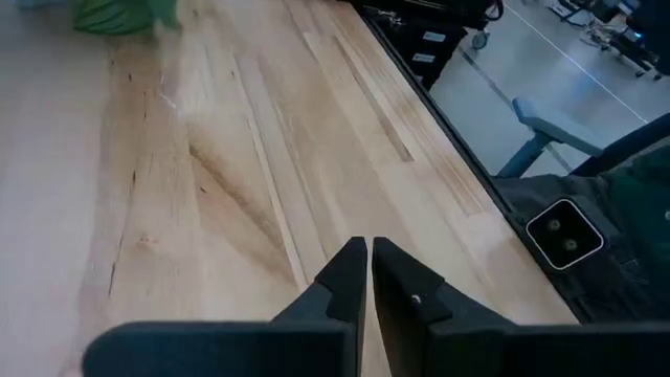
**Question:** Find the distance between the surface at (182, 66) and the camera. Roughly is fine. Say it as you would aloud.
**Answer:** Twenty-eight centimetres.

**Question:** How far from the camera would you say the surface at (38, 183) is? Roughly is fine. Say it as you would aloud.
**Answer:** Eighteen centimetres.

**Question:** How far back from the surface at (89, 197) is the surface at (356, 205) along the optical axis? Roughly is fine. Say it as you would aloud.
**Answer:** Six centimetres.

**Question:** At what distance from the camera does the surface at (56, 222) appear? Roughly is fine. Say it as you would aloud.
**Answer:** Seventeen centimetres.

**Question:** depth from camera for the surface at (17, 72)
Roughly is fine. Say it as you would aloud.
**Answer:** Twenty-three centimetres.

